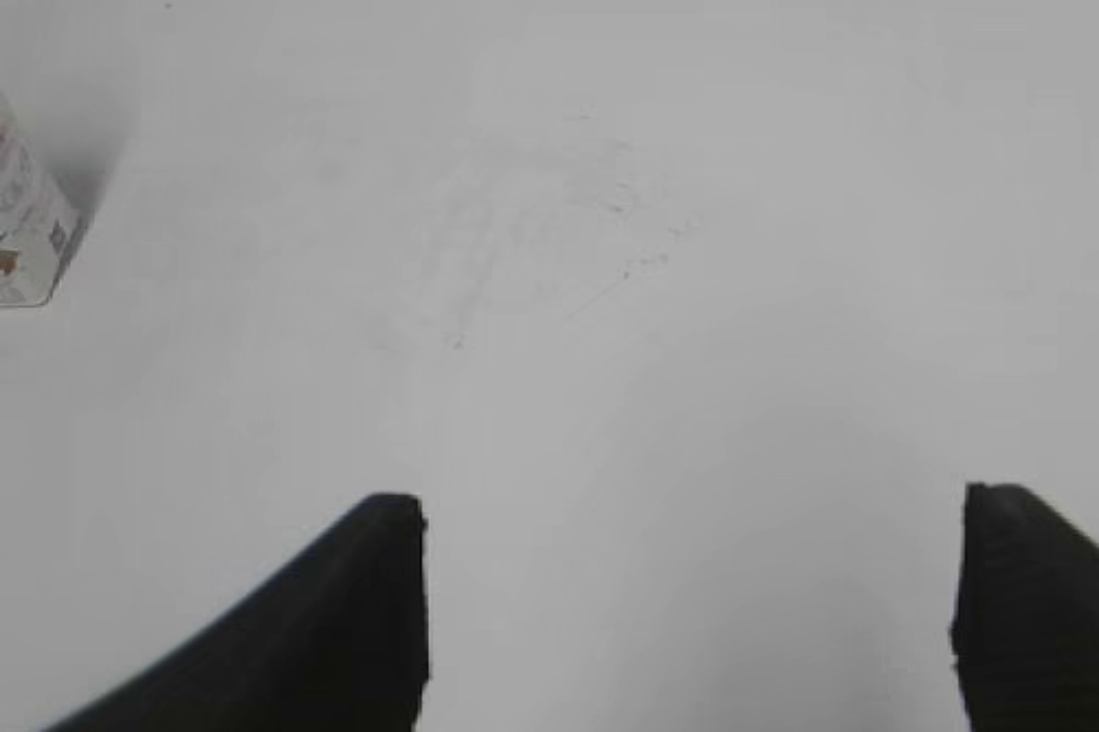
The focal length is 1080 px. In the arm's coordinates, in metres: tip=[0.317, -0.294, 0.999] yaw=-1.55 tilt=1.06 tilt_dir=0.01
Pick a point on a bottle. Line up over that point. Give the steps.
Bottle: at (34, 231)
Going straight down, the gripper lands: below the picture
Offset right in the picture: about -0.251 m
Offset up in the picture: about 0.243 m
Picture right, in the arm's axes = (cos(yaw), sin(yaw)) = (cos(-1.55), sin(-1.55)) = (0.021, -1.000)
Picture up, in the arm's axes = (-sin(yaw), cos(yaw)) = (1.000, 0.021)
Move = offset right * picture right + offset up * picture up = -0.251 * (0.021, -1.000) + 0.243 * (1.000, 0.021) = (0.238, 0.256) m
New position = tip + move = (0.317, -0.294) + (0.238, 0.256) = (0.555, -0.038) m
Distance to move = sqrt(0.238^2 + 0.256^2) = 0.350 m
Lined up to begin with (within 0.02 m)? 0.350 >= 0.02, so no
